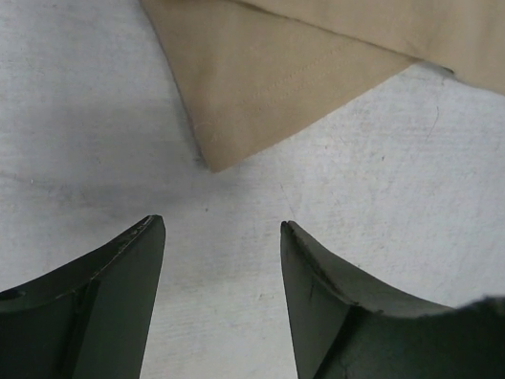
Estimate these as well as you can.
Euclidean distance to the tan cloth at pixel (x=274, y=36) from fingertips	83 millimeters
